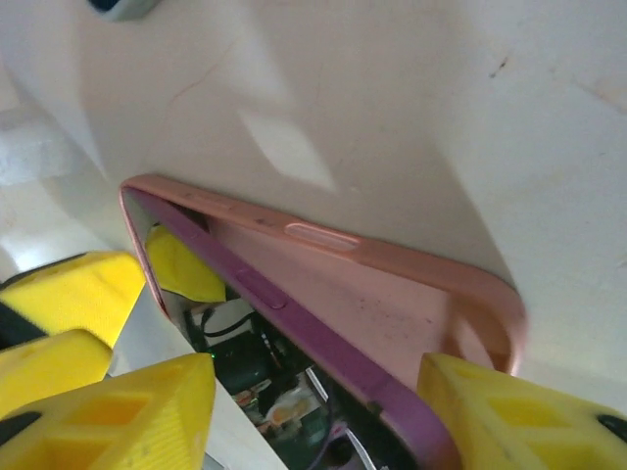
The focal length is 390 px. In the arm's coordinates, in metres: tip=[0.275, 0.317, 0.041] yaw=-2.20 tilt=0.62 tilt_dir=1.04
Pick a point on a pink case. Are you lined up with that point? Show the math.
Pink case: pixel (402, 303)
Spot straight below the gripper: (363, 320)
Gap right in the picture ≈ 0.011 m
Gap up in the picture ≈ 0.013 m
Picture right, in the arm's axes = (cos(yaw), sin(yaw)) = (cos(-2.20), sin(-2.20)) = (-0.589, -0.808)
Picture up, in the arm's axes = (-sin(yaw), cos(yaw)) = (0.808, -0.589)
Move = gap right * picture right + gap up * picture up = 0.011 * (-0.589, -0.808) + 0.013 * (0.808, -0.589) = (0.004, -0.017) m
Target = tip + move = (0.275, 0.317) + (0.004, -0.017) = (0.279, 0.300) m
Length of the move = sqrt(0.004^2 + (-0.017)^2) = 0.017 m
Lined up (within 0.02 m)? 0.017 < 0.02, so yes
